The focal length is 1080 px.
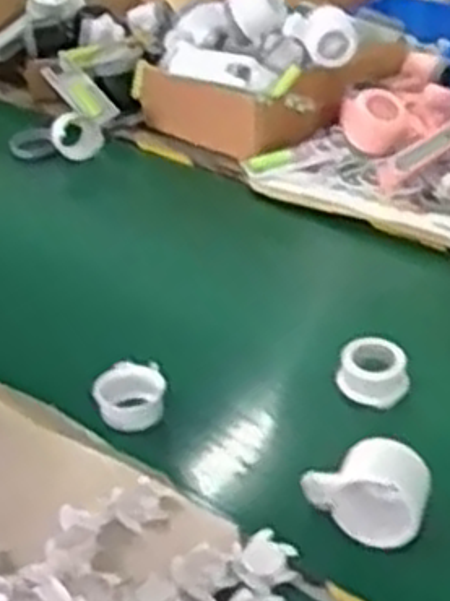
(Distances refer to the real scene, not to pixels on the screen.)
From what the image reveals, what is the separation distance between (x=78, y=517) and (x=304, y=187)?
0.578m

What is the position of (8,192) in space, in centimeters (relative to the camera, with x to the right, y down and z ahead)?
(-39.0, -19.6, 194.3)

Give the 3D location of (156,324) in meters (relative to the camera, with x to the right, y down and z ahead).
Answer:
(-0.092, 0.030, 1.466)

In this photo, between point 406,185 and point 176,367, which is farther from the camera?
point 176,367

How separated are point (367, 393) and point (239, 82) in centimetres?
53.0

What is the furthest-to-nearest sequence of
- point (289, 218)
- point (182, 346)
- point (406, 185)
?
1. point (182, 346)
2. point (289, 218)
3. point (406, 185)

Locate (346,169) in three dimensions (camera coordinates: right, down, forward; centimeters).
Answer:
(13.9, -15.0, 122.6)

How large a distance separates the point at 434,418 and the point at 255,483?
0.268 meters

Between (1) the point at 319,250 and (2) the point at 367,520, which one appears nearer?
(2) the point at 367,520

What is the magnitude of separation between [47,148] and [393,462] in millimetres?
779

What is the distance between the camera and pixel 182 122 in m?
1.381

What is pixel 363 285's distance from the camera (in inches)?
49.84

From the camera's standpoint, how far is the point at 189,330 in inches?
55.84

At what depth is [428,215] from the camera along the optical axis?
1.141 meters

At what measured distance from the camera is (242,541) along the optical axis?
738 millimetres

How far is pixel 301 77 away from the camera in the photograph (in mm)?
1283

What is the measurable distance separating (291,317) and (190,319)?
14.9 centimetres

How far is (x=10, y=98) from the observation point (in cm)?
160.1

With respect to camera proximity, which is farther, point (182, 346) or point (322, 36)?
point (182, 346)

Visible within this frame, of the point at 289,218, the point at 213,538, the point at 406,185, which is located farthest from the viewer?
the point at 289,218

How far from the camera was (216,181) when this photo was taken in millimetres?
1329

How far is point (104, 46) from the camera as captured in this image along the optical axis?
1464 mm

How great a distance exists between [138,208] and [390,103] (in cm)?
36.8
